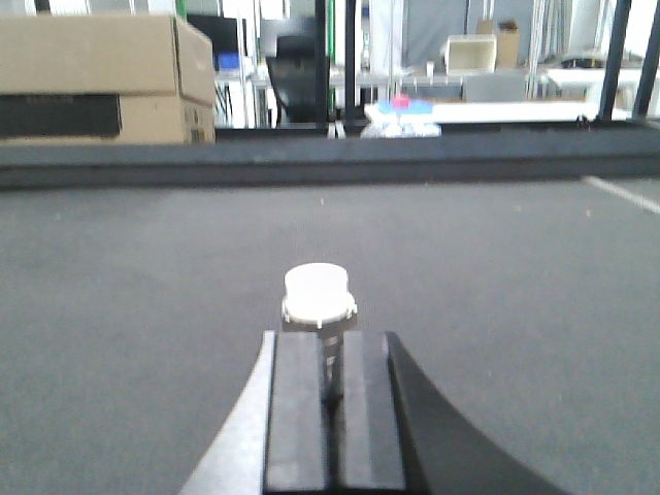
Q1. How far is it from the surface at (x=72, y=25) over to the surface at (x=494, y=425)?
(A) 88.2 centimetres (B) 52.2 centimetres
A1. (A)

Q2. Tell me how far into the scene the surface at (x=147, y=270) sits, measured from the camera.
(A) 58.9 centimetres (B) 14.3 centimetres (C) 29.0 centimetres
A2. (A)

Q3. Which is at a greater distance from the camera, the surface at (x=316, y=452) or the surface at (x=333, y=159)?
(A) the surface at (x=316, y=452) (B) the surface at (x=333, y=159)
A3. (B)

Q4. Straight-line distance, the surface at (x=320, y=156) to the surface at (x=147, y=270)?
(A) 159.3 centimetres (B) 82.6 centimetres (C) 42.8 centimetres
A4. (C)

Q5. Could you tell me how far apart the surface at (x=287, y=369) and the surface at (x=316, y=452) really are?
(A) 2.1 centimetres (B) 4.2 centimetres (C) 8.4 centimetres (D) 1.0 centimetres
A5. (A)

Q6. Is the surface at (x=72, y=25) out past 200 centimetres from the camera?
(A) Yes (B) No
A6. (B)

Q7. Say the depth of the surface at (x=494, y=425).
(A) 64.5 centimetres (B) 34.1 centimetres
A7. (B)

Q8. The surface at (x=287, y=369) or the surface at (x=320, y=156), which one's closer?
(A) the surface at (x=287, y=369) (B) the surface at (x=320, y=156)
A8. (A)

